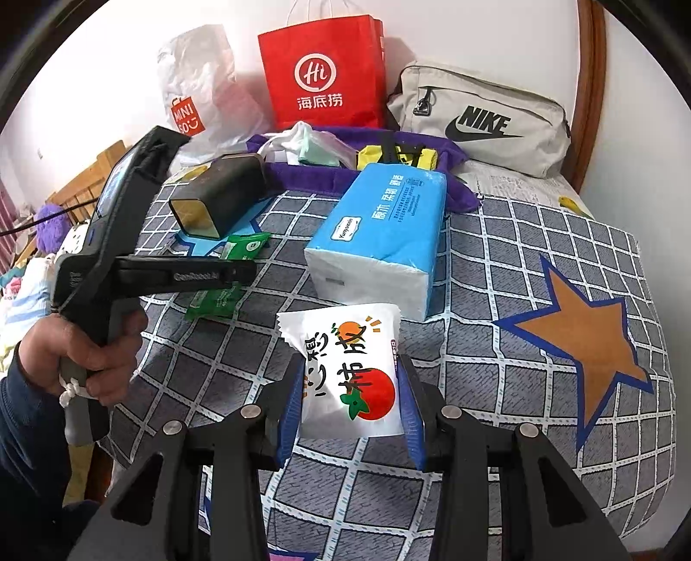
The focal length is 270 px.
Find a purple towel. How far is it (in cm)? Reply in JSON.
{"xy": [318, 180], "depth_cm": 32.0}
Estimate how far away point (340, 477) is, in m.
0.125
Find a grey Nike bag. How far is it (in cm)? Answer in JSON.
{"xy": [509, 127], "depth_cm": 33.5}
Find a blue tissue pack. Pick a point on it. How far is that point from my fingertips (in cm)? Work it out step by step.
Where the fingertips would meet: at (353, 367), depth ≈ 12.9 cm
Blue tissue pack: at (372, 250), depth ≈ 17.1 cm
Ahead = object depth − fingertip depth = 17.1 − 12.9 = 4.2 cm
Right of the fingertips ≈ 1.3 cm
Down from the fingertips ≈ -6.5 cm
Straight-line distance = √(ahead² + right² + down²) = √(4.2² + 1.3² + (-6.5)²) = 7.8 cm
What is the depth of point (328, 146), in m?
0.330
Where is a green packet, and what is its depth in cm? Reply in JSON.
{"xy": [207, 302], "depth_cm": 21.8}
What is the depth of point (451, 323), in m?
0.186
